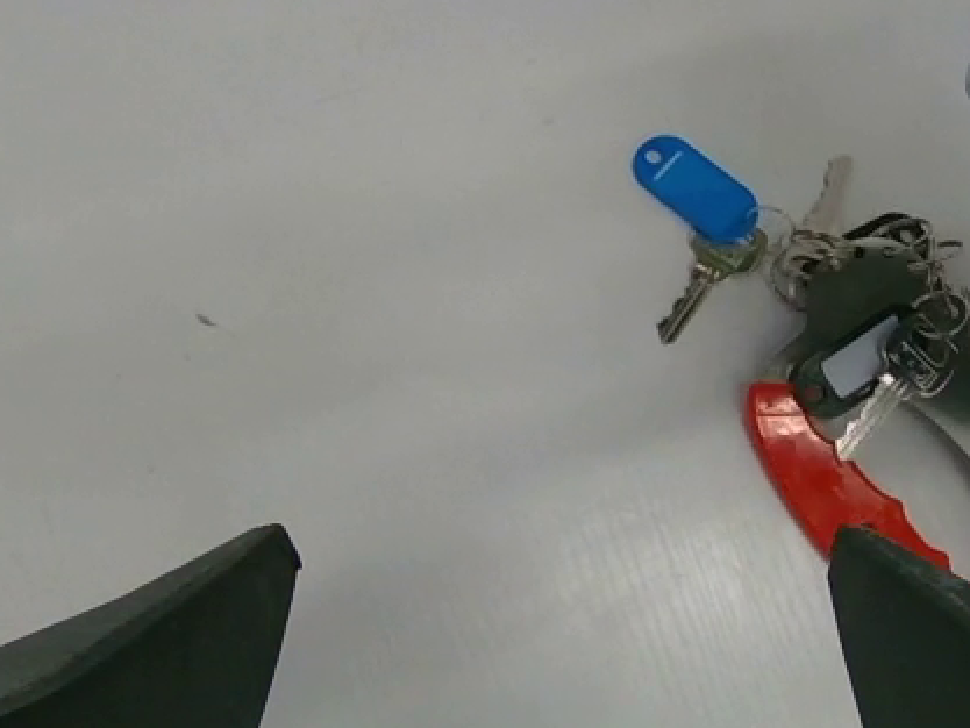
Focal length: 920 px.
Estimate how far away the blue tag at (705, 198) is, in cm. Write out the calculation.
Real span: about 4.8 cm
Edge pixels: (641, 149), (750, 232)
Apparent span = sqrt((750 - 641)^2 + (232 - 149)^2) = 137 px
Distance from the camera = focal length * real span / apparent span = 920 * 4.8 / 137 = 32.2 cm
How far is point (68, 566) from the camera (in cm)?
28.7
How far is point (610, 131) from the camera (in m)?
0.321
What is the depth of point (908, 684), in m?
0.116
